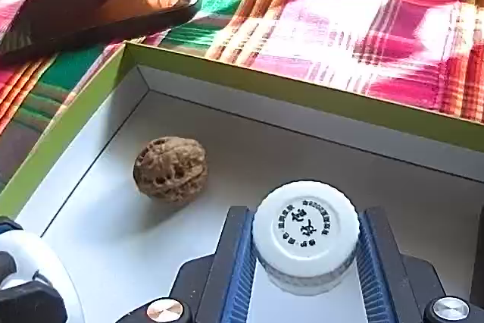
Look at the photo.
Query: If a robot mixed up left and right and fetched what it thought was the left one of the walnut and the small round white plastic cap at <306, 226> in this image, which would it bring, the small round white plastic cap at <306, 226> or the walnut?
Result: The small round white plastic cap
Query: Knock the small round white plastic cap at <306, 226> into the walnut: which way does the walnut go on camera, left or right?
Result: Left
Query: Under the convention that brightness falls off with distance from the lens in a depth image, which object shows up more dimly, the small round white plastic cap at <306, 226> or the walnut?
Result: The walnut
